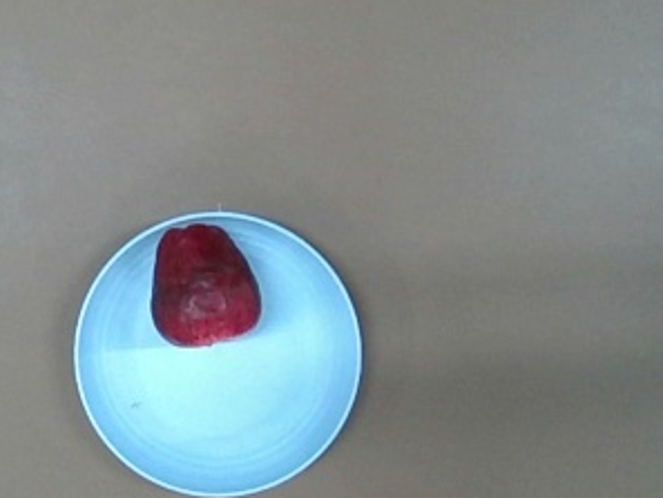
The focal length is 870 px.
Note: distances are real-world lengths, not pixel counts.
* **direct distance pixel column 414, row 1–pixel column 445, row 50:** 0.041 m.
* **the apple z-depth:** 0.522 m.
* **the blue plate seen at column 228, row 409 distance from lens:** 0.615 m.
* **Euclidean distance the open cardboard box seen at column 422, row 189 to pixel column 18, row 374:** Not visible.
